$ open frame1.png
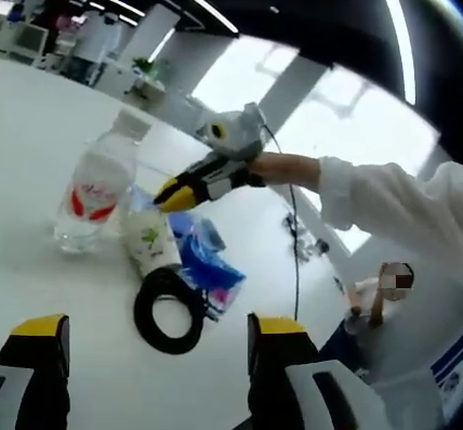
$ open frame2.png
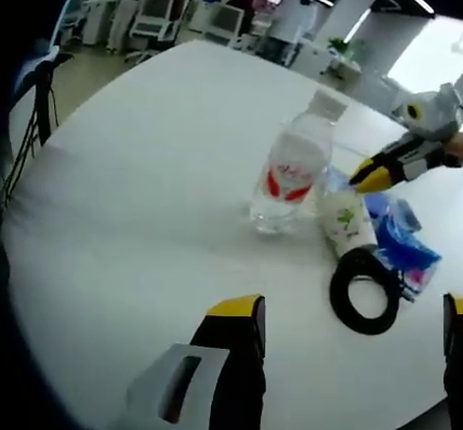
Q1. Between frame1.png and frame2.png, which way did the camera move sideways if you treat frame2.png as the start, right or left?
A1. right

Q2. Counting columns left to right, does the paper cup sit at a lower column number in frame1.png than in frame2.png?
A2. yes

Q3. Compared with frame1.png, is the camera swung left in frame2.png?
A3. yes

